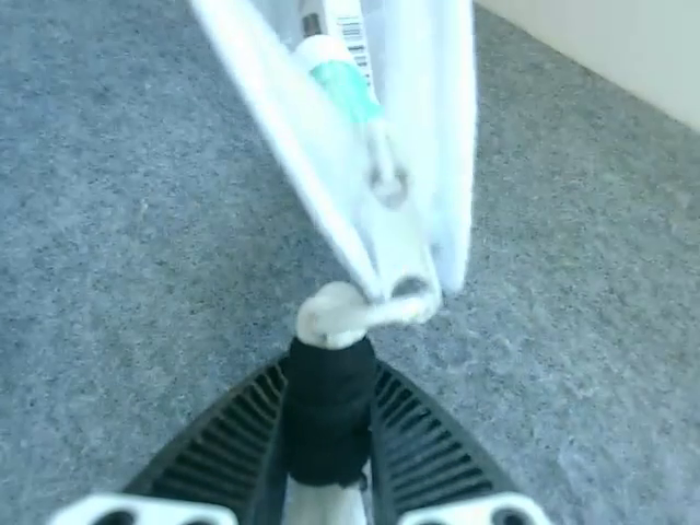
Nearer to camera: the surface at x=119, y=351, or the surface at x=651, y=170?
The surface at x=119, y=351 is closest.

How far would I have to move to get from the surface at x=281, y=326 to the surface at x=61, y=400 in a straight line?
They're about 9.1 cm apart.

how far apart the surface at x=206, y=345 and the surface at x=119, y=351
They're about 3.5 cm apart.

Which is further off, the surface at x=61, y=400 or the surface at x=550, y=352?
The surface at x=550, y=352 is further.

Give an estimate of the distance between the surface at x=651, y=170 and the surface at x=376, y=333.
About 25.1 cm apart.

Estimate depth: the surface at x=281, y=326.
Around 22.9 cm.

